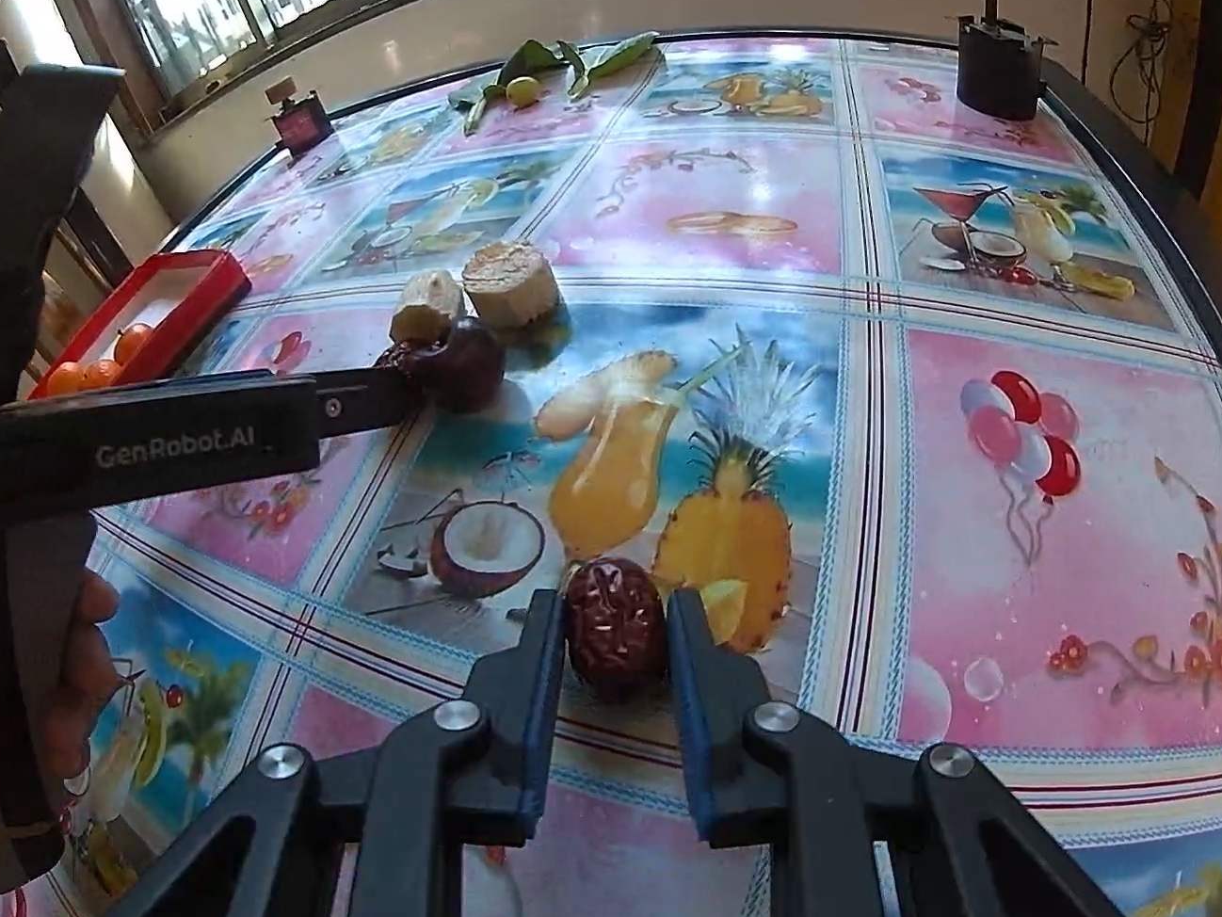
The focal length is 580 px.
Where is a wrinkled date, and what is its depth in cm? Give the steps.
Pixel: (615, 614)
Edge pixels: (609, 558), (621, 696)
Apparent size = sqrt((621 - 609)^2 + (696 - 558)^2) = 139 px
Real size ≈ 2.8 cm
Distance from the camera = focal length * real size / apparent size = 580 * 2.8 / 139 = 11.7 cm
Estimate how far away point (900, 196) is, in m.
0.201
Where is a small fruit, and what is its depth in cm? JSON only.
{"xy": [138, 333], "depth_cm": 25.1}
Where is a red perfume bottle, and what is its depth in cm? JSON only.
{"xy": [300, 125], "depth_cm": 45.6}
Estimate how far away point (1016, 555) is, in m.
0.110
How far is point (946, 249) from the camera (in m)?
0.176
